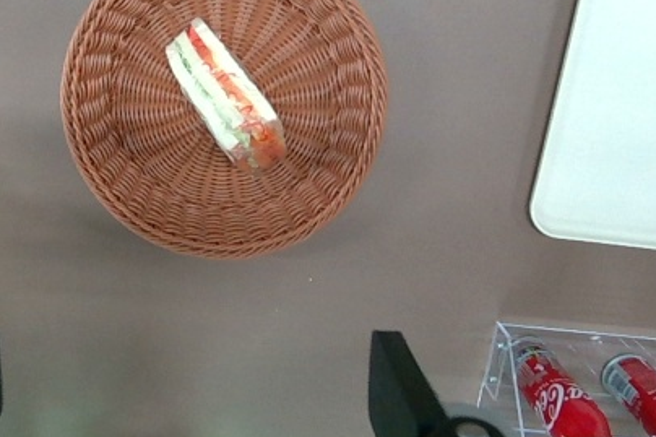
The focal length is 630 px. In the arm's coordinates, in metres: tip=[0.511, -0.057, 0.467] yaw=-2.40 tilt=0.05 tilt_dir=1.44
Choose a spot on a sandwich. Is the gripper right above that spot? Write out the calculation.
Sandwich: pixel (224, 96)
Spot straight below the gripper: (235, 118)
Offset right in the picture: about -0.009 m
Offset up in the picture: about 0.015 m
Picture right, in the arm's axes = (cos(yaw), sin(yaw)) = (cos(-2.40), sin(-2.40)) = (-0.737, -0.675)
Picture up, in the arm's axes = (-sin(yaw), cos(yaw)) = (0.675, -0.737)
Move = offset right * picture right + offset up * picture up = -0.009 * (-0.737, -0.675) + 0.015 * (0.675, -0.737) = (0.017, -0.005) m
Target = tip + move = (0.511, -0.057) + (0.017, -0.005) = (0.528, -0.062) m
Length of the move = sqrt(0.017^2 + (-0.005)^2) = 0.018 m
Lined up (within 0.02 m)? 0.018 < 0.02, so yes
